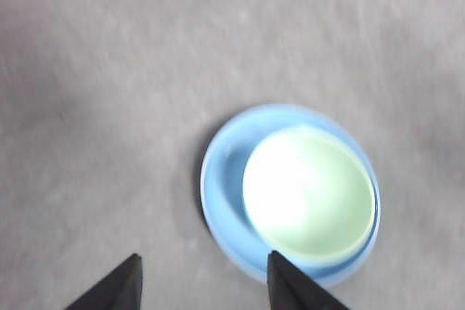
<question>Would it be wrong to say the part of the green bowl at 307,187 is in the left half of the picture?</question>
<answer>yes</answer>
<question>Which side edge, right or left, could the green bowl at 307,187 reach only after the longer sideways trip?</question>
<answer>left</answer>
